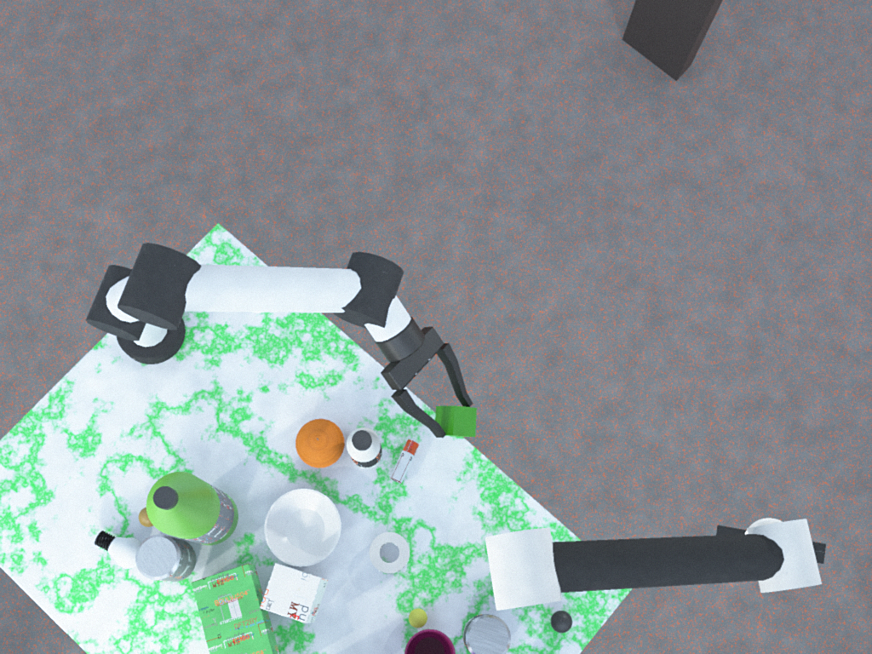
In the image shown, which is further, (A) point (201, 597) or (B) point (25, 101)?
(B) point (25, 101)

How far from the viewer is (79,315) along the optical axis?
8.875ft

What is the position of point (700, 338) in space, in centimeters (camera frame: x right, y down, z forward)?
(68.3, 3.0, 270.7)

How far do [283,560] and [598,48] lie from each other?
185.6 centimetres

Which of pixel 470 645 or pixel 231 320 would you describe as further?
pixel 231 320

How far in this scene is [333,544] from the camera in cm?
164.0

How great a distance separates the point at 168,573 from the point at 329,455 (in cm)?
29.7

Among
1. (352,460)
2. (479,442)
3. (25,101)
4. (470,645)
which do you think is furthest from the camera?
(25,101)

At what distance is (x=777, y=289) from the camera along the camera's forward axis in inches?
108.02

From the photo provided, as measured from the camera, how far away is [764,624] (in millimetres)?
2523

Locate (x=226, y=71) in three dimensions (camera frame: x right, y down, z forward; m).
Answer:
(-0.577, -0.707, 2.891)

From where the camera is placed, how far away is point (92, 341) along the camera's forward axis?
2.688m

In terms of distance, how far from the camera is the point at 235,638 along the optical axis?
1.568 meters

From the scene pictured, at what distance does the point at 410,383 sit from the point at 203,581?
1.142 metres

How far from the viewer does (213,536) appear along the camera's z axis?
5.182 ft

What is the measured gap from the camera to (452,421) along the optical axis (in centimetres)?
160.9

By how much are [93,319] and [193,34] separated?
1.606 meters
